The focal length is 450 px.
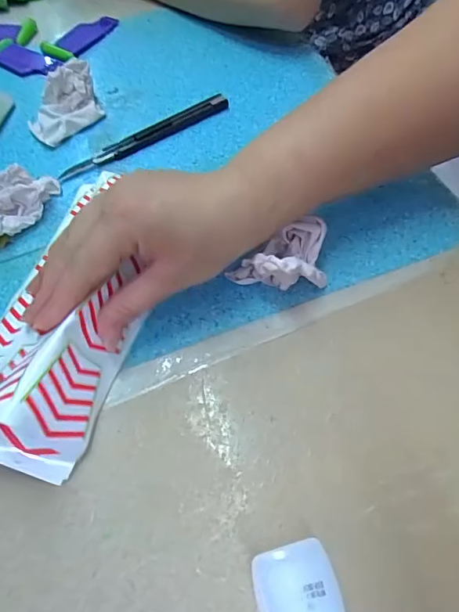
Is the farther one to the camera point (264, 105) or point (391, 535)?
point (264, 105)

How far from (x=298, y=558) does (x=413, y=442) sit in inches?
3.48

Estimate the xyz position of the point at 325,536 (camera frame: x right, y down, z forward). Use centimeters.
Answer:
(4.7, 11.3, 22.0)

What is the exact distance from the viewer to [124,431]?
0.25 metres

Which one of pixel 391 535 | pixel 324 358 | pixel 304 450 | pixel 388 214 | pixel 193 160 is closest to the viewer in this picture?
pixel 391 535

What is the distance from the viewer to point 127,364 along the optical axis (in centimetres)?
28.0

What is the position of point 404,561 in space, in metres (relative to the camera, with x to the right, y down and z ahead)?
(0.083, 0.121, 0.211)

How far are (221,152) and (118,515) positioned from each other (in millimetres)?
290

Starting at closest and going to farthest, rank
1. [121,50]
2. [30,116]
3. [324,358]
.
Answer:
[324,358] < [30,116] < [121,50]

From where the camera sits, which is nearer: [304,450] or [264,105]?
[304,450]

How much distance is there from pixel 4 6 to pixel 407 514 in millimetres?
680

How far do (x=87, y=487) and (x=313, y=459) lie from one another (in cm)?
12.3

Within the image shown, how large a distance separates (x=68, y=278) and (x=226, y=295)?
10.4cm

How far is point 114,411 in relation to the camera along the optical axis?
0.858 feet

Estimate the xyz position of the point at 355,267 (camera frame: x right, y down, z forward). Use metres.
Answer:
(0.087, -0.027, 0.310)

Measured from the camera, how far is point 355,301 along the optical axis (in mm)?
291

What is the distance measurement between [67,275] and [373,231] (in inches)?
8.36

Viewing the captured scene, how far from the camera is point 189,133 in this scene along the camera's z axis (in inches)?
15.70

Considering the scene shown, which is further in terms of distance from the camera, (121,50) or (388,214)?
(121,50)

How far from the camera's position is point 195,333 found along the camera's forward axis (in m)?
0.29

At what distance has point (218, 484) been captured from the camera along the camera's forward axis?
236mm

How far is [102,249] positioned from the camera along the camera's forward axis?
0.787ft

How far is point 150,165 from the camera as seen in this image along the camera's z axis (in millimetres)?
383
